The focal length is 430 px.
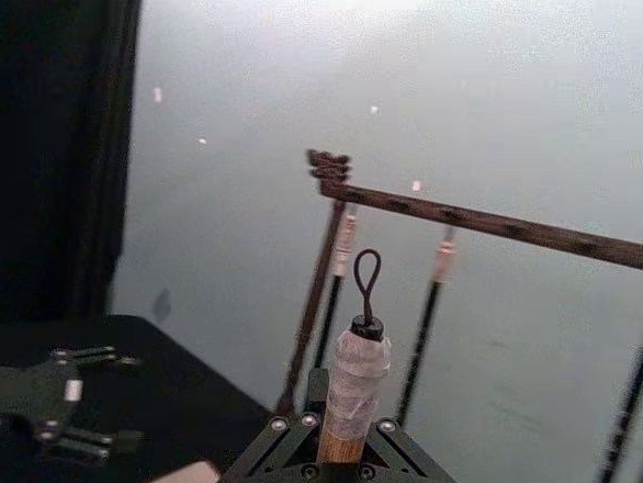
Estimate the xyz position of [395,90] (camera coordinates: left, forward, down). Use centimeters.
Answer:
(-8.8, 51.6, -18.0)

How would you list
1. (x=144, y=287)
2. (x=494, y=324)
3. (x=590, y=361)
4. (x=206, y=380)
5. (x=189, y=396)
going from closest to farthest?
1. (x=590, y=361)
2. (x=494, y=324)
3. (x=189, y=396)
4. (x=206, y=380)
5. (x=144, y=287)

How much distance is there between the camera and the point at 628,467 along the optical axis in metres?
0.37

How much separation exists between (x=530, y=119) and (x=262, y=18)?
0.45 metres

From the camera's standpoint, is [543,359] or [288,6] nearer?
[543,359]

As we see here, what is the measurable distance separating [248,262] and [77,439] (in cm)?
38.3

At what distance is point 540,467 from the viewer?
0.41 m

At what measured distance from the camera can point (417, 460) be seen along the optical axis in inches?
4.95

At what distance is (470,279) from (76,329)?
0.68 m

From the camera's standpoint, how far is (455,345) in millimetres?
465

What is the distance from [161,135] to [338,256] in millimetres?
642

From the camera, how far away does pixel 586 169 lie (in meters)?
0.39

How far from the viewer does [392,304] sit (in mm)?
516

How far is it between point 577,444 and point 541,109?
31.0 centimetres

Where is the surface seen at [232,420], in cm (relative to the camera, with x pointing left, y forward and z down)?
(12.3, 59.1, 24.7)

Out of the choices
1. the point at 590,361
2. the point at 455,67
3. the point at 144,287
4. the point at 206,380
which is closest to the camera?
the point at 590,361

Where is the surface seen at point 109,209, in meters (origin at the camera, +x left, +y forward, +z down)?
(0.459, 0.917, -0.070)

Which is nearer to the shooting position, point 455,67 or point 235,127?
point 455,67

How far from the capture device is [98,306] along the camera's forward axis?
94.5 centimetres

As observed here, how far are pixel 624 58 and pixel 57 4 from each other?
936 mm

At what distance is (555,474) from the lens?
40.2cm

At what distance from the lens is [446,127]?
1.562ft
